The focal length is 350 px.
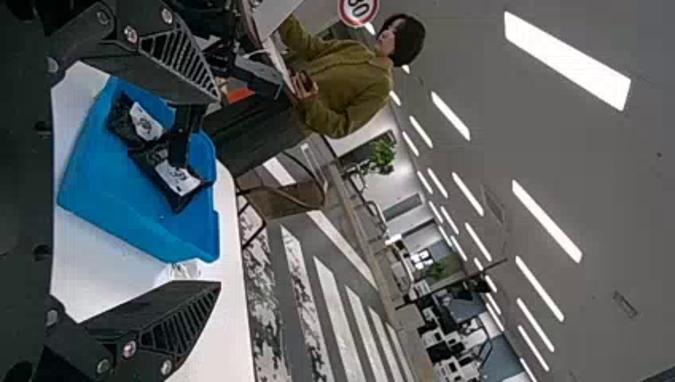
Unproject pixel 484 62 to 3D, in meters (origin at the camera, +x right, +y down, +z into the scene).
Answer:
(1.634, -1.461, 3.964)

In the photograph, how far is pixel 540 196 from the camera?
165.75 inches

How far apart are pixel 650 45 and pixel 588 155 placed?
1186mm

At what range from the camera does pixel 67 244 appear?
401 mm

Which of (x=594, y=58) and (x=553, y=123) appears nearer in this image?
(x=594, y=58)

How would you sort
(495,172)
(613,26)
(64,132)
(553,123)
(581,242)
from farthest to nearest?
1. (495,172)
2. (581,242)
3. (553,123)
4. (613,26)
5. (64,132)

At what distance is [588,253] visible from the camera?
3.775m

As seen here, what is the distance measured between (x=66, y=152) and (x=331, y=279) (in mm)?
4029

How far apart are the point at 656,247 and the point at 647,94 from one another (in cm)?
130.7

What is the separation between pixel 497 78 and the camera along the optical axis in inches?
151.62

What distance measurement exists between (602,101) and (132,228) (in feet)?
9.825

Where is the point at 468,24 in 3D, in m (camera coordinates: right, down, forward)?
(1.441, -1.889, 3.933)

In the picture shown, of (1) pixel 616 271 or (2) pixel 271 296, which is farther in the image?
(1) pixel 616 271

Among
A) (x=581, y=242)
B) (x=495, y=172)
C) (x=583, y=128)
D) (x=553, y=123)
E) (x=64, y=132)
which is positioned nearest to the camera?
(x=64, y=132)

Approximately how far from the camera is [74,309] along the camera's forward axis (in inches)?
14.70

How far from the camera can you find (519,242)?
19.575 ft

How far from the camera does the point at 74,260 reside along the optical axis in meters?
0.400

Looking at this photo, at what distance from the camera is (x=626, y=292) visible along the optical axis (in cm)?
339.9

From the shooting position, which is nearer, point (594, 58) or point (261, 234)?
point (594, 58)

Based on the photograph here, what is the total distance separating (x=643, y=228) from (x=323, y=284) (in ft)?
9.599

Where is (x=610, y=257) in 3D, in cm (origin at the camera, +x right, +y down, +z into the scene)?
(262.2, 66.4, 335.7)

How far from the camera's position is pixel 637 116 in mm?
2195

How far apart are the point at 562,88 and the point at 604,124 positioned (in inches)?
18.52
